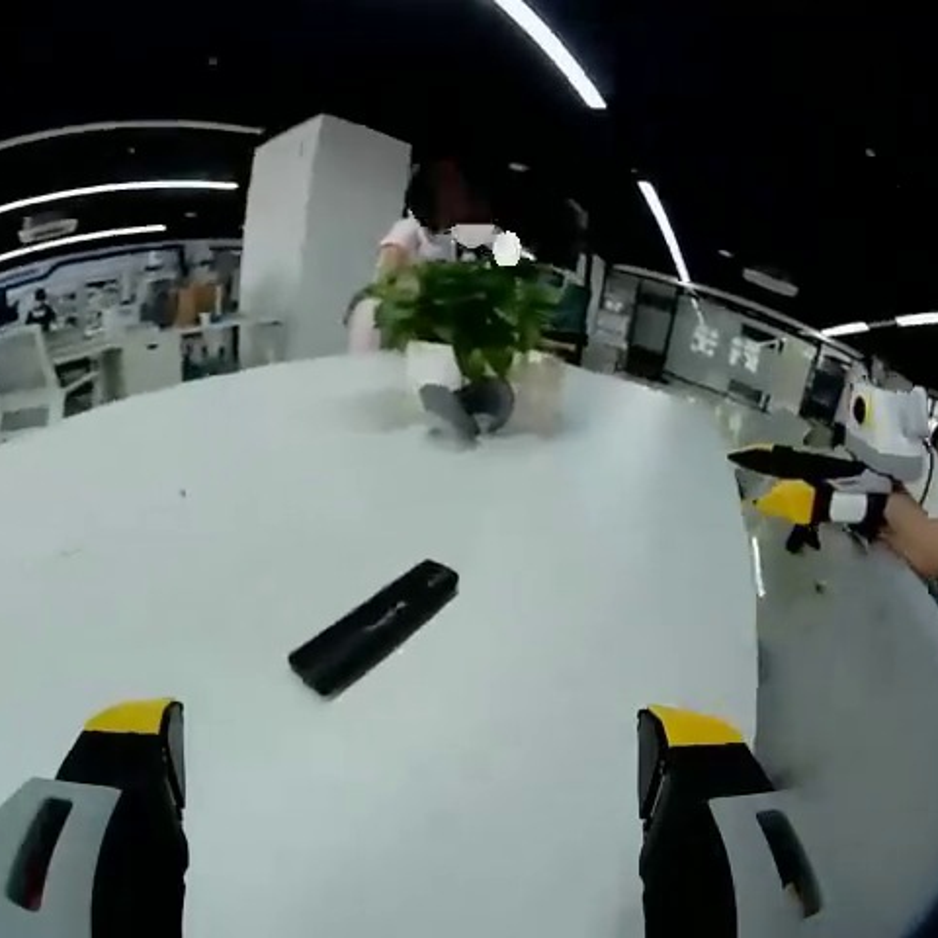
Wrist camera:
Question: Width of the slim black remote control please.
Answer: 4 cm

Question: Distance of the potted green plant from the lens?
Answer: 62 cm

Question: Give me the range from the camera to the white table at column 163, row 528.
Answer: 36 cm

Question: How far from the camera would you say the white pillar is?
Answer: 232 cm

